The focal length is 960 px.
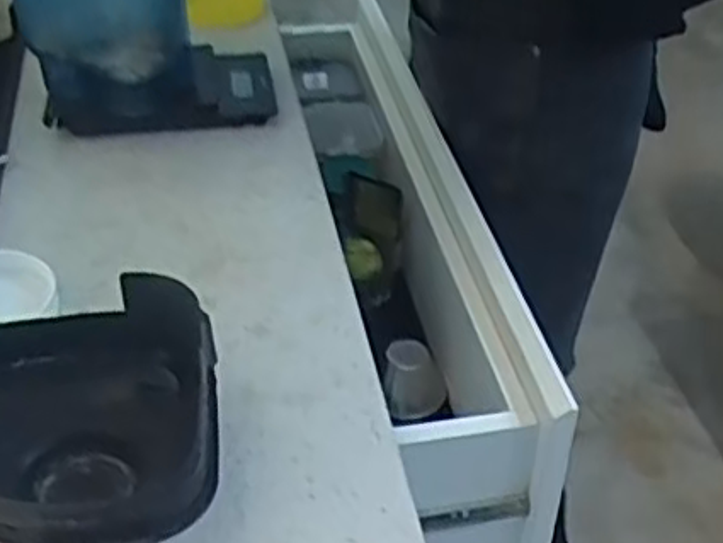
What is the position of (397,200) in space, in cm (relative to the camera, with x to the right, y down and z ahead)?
(3.4, -6.8, 91.6)

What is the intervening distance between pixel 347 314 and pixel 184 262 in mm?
128

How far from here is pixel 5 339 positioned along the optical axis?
0.537 m

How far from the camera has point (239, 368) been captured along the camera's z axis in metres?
0.598

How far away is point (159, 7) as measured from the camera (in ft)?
2.447

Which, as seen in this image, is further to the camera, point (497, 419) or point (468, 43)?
point (468, 43)

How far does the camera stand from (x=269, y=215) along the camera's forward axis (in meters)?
0.712

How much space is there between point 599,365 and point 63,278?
3.491 feet

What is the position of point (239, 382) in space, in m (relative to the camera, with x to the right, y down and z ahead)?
(-0.074, 0.067, 0.588)

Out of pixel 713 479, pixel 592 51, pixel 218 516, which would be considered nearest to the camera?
pixel 218 516

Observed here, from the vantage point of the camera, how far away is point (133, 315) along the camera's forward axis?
53.3 centimetres

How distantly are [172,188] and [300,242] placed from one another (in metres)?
0.112

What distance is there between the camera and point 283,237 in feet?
2.283

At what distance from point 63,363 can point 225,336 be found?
10.8 centimetres

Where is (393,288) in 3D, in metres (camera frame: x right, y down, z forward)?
(0.032, 0.017, 0.937)

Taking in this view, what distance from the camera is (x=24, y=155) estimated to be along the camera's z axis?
0.771 metres

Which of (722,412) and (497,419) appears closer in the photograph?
(497,419)

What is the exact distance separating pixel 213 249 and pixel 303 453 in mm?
201

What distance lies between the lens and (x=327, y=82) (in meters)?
1.113

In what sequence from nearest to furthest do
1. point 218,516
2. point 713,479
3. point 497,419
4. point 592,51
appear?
1. point 218,516
2. point 497,419
3. point 592,51
4. point 713,479

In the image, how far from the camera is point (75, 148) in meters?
0.777

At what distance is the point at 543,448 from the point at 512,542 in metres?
0.106

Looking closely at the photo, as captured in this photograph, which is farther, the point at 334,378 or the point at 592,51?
the point at 592,51
